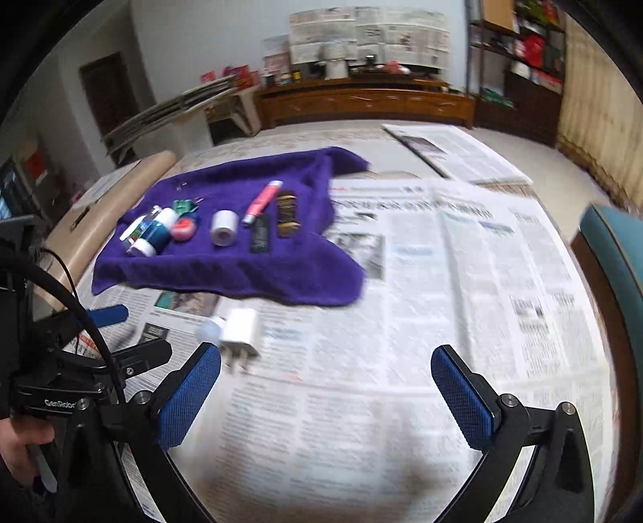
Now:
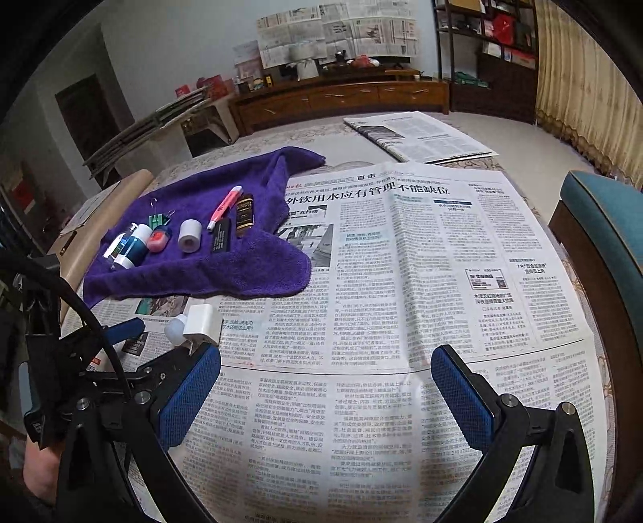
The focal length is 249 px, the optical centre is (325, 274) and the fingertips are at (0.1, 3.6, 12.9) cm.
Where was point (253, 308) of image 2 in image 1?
[300, 317]
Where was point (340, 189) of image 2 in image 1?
[388, 199]
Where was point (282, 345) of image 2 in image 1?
[333, 360]
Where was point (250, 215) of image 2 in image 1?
[294, 214]
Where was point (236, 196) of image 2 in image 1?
[275, 191]
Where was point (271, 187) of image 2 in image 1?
[321, 188]
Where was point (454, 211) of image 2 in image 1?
[498, 236]
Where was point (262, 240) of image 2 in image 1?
[316, 244]
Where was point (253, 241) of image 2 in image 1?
[306, 244]
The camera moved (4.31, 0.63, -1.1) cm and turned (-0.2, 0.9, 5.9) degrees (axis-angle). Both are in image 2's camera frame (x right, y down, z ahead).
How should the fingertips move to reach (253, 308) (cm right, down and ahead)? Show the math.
In image 1: (300, 317)
Lens distortion: small
Without the rotation = (300, 317) rotated by (0.2, -0.9, -5.9) degrees = (301, 319)
Parallax in x = 301 - 253 = 48 px
Pixels from centre = 301 - 325 = -24 px
Depth = (focal length * move right - pixels from centre * move ahead) / parallax = (249 * 4.31 - (-24) * (-1.1)) / 48 = (1073.19 - 26.4) / 48 = 1046.79 / 48 = 21.8 cm
Right of the camera: about -6.5 cm
Down from the camera: about 3.0 cm
From the fingertips = (right, down, depth) - fingertips = (-6.5, 3.0, 21.8) - (0.1, 3.6, 12.9) = (-6.6, -0.6, 8.9) cm
Would the fingertips close on that exact spot? no
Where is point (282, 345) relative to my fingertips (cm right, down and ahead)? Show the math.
In image 1: (333, 360)
Lens distortion: small
Without the rotation = (333, 360) rotated by (0.2, -0.9, -5.9) degrees = (338, 358)
Parallax in x = 338 - 282 = 56 px
Pixels from centre = 338 - 325 = 13 px
Depth = (focal length * move right - pixels from centre * move ahead) / parallax = (249 * 4.31 - 13 * (-1.1)) / 56 = (1073.19 - (-14.3)) / 56 = 1087.49 / 56 = 19.4 cm
Right of the camera: about -3.5 cm
Down from the camera: about 5.7 cm
From the fingertips = (right, down, depth) - fingertips = (-3.5, 5.7, 19.4) - (0.1, 3.6, 12.9) = (-3.6, 2.1, 6.5) cm
Would the fingertips close on that exact spot? no
